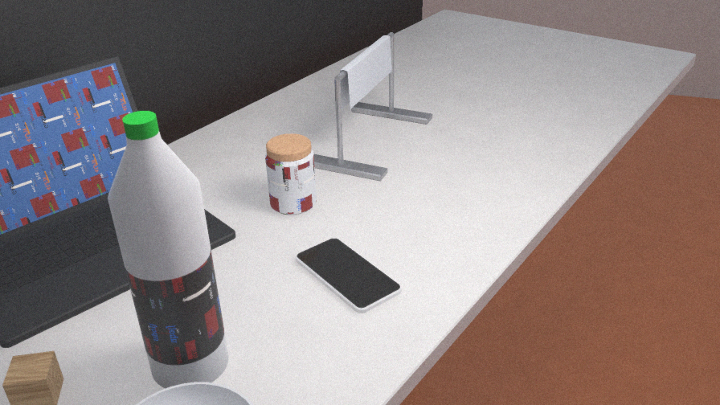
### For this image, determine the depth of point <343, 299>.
0.88 m

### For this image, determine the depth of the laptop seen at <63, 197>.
1.05 m

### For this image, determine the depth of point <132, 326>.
0.86 m

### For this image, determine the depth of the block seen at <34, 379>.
0.73 m

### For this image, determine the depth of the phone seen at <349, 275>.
0.92 m

